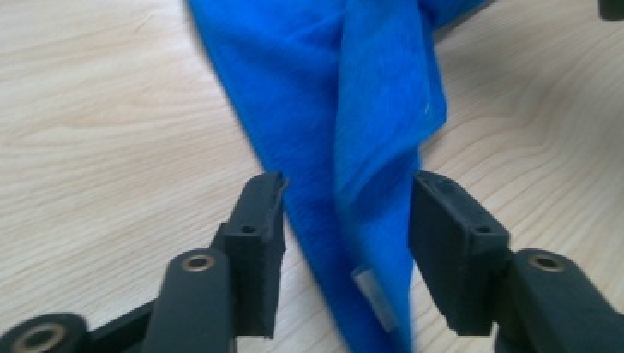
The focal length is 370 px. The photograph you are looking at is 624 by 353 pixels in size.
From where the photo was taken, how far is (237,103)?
0.194 m

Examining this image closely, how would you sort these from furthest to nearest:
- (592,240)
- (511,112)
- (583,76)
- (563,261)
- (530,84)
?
1. (583,76)
2. (530,84)
3. (511,112)
4. (592,240)
5. (563,261)

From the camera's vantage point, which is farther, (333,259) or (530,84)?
(530,84)

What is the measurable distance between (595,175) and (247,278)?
231 mm

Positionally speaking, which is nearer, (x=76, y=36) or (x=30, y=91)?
(x=30, y=91)

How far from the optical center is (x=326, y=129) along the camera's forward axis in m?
0.194

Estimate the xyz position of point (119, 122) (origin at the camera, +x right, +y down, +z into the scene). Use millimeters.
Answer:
(-91, -25, 174)

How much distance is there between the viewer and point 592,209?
0.660ft

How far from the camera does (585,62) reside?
29.0 cm

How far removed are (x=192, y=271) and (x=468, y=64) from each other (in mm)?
249

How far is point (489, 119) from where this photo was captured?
0.228 meters

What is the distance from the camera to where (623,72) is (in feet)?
0.959

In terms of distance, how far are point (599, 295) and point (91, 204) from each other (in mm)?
163

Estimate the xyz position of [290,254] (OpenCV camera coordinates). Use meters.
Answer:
(-0.009, 0.032, 0.154)

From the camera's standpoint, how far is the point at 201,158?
172 millimetres

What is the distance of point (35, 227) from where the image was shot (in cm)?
14.0

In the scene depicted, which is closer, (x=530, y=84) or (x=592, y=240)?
(x=592, y=240)

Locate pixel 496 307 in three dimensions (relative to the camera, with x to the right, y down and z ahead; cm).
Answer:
(3.7, 2.6, 7.4)

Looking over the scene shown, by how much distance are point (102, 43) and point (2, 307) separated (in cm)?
14.0

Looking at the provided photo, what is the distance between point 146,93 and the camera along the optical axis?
0.614ft

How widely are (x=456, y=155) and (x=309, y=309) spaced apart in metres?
0.120

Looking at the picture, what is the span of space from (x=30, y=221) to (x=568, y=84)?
0.329 m

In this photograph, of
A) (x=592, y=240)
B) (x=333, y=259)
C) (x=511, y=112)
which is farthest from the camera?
(x=511, y=112)
